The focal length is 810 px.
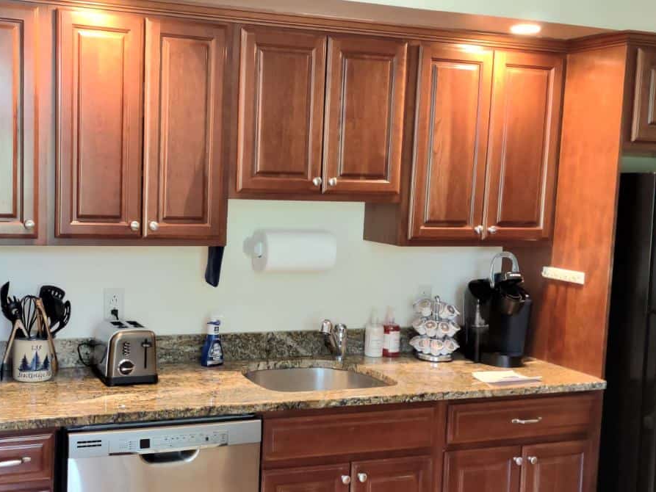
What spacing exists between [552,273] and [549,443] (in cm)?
66

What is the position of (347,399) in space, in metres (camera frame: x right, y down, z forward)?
(0.06, 0.49, 2.59)

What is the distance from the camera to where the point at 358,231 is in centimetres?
329

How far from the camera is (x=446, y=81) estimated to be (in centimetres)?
300

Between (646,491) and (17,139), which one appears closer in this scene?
(17,139)

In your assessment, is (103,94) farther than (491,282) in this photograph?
No

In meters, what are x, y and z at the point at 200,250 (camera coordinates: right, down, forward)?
(-0.48, 0.02, 3.00)

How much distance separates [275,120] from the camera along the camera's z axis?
276 centimetres

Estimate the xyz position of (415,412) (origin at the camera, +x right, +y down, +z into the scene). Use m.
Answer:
(0.29, 0.55, 2.74)

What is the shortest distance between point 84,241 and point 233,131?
618mm

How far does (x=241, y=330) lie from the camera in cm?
312

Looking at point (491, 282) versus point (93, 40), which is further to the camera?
point (491, 282)

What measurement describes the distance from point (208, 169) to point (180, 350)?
74cm

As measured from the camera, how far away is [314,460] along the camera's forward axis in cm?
260

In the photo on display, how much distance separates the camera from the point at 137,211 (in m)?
2.58

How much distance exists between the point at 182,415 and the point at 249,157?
893mm

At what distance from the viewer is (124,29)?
2.50 meters

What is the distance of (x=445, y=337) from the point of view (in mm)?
3300

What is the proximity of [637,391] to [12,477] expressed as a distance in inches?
84.5

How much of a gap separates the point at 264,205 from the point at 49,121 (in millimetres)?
925

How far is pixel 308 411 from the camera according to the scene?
2561 mm
